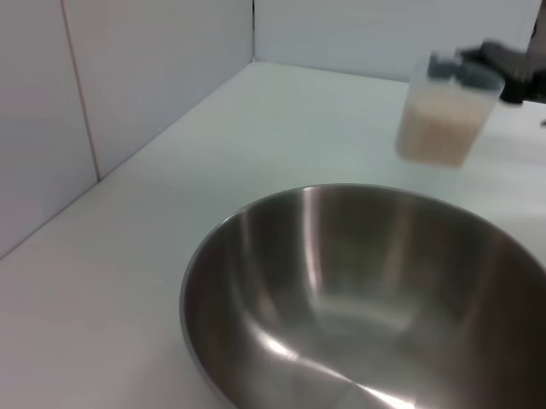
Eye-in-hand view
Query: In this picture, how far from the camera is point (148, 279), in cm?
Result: 43.4 centimeters
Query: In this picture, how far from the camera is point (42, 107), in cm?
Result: 45.3 centimeters
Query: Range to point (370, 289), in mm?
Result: 401 millimeters
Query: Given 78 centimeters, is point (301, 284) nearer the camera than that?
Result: Yes
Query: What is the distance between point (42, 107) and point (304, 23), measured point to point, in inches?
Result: 17.8 inches
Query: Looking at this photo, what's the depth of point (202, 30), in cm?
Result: 66.9 centimeters
